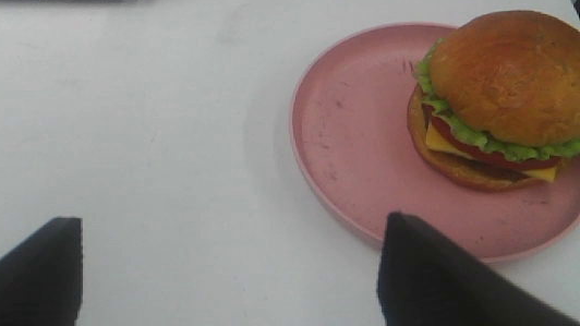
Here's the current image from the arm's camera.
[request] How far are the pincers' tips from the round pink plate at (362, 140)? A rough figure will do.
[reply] 12 in
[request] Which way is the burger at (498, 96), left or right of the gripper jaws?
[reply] Right
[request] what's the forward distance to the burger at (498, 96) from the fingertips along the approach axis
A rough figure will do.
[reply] 8 in
